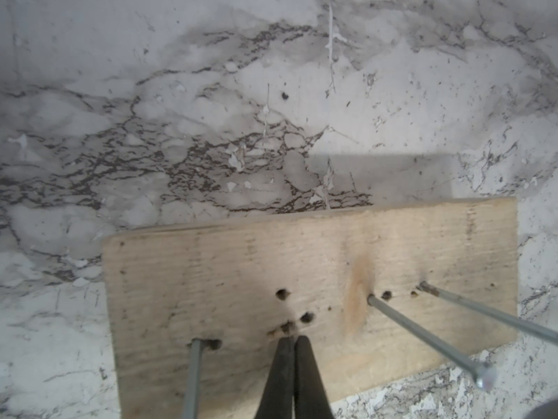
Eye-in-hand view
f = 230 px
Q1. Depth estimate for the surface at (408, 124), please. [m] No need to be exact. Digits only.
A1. 0.15

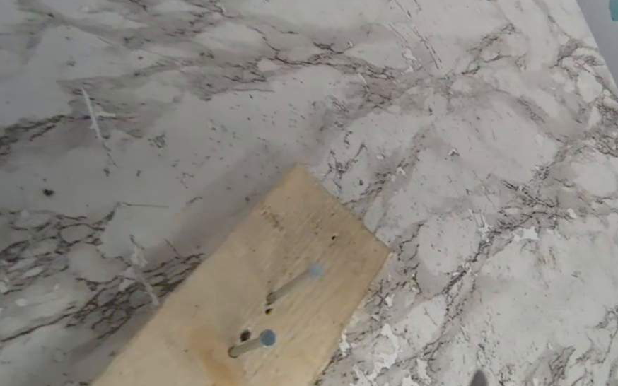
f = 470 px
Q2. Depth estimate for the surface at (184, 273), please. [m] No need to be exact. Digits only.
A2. 0.30

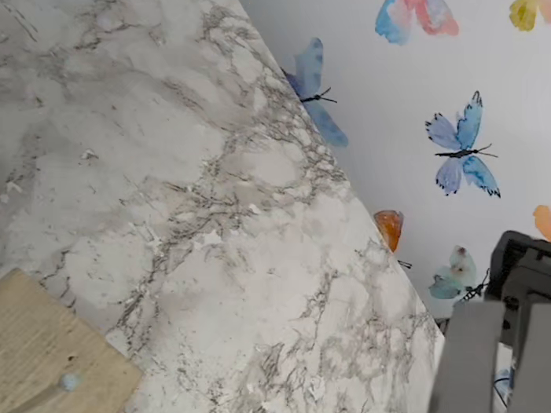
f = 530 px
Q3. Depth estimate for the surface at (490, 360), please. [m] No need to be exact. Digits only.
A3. 0.08

